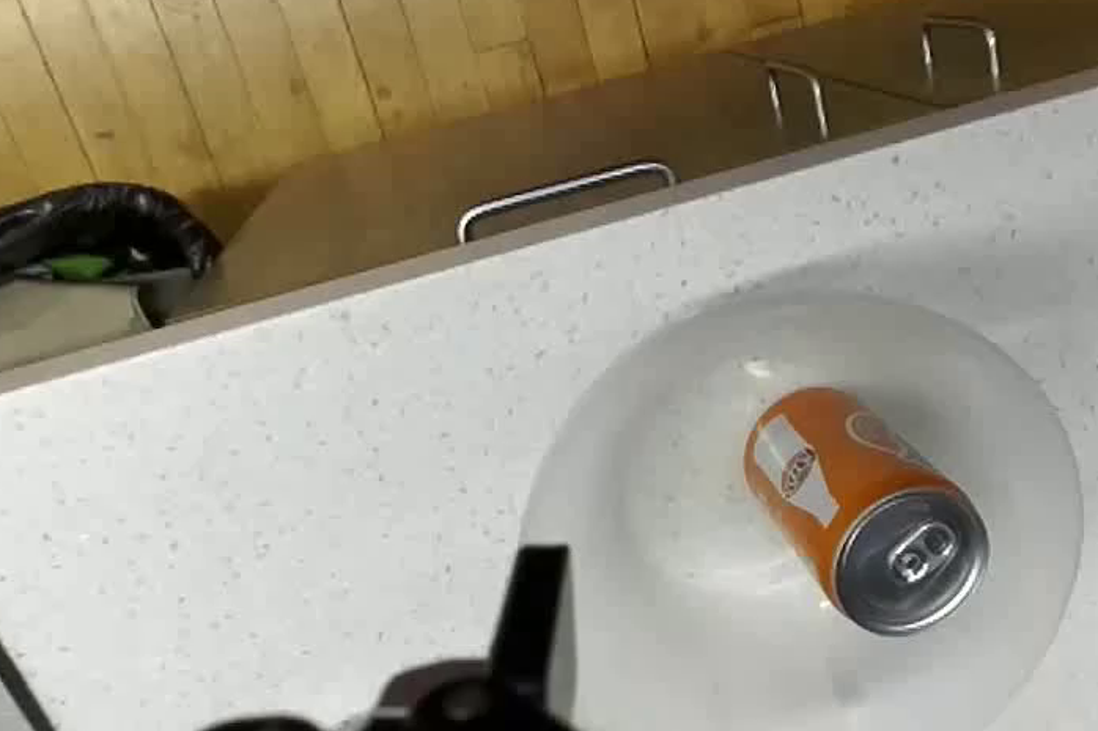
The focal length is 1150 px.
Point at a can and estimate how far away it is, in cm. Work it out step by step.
Pixel: (876, 517)
Opposite edges: (808, 562), (917, 453)
Size in the image = √((917 − 808)² + (562 − 453)²) = 154 px
Physical size ≈ 5.1 cm
Distance from the camera = focal length × physical size ÷ size in the image = 1150 × 5.1 ÷ 154 = 38.1 cm
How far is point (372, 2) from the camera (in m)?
1.159
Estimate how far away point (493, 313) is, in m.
0.424
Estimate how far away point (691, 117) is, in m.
0.894
